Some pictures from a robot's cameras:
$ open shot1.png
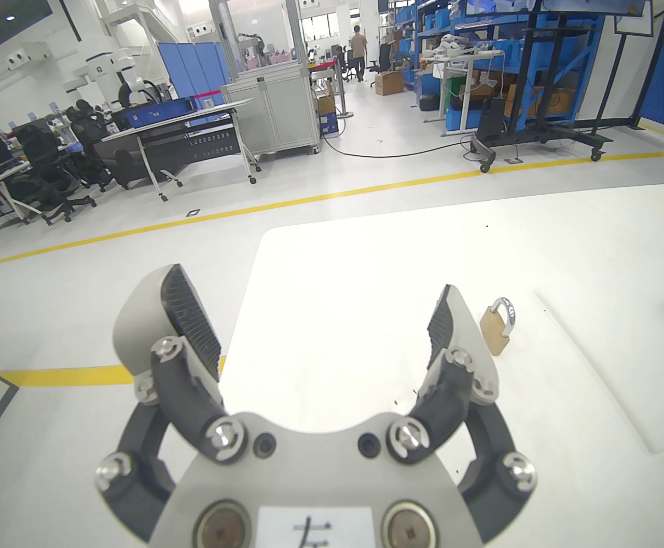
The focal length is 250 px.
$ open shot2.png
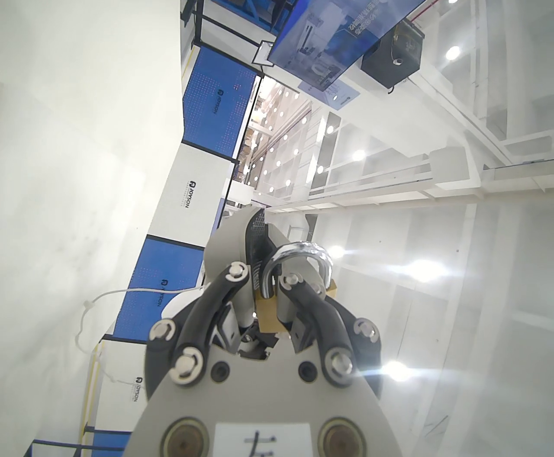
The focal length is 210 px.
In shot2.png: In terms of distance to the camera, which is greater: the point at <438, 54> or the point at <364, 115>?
The point at <438, 54>.
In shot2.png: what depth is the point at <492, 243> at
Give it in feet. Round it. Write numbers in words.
Fourteen feet.
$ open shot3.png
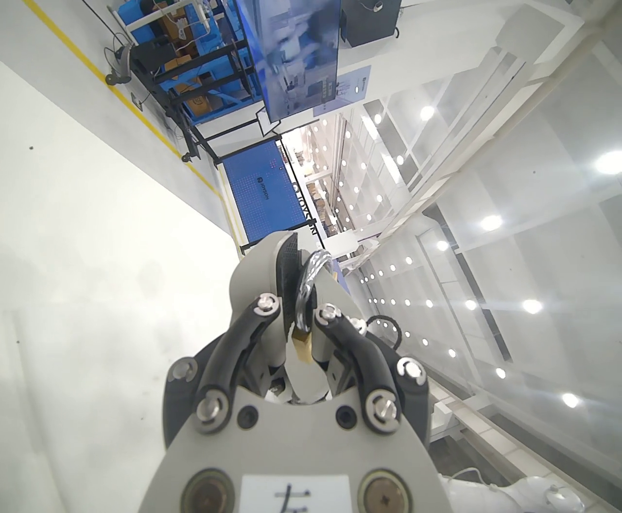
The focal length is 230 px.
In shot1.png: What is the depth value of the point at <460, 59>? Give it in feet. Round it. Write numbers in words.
Seven feet.
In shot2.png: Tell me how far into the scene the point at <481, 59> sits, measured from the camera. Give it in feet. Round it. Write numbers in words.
Fourteen feet.
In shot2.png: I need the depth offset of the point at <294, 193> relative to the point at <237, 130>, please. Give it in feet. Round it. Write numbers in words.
Seventeen feet.
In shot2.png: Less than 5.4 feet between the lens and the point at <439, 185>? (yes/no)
No.
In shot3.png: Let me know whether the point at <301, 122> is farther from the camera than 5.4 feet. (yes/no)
Yes.
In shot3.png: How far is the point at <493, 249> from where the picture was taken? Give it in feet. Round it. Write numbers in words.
Twenty feet.
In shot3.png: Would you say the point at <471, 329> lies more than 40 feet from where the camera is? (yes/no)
No.
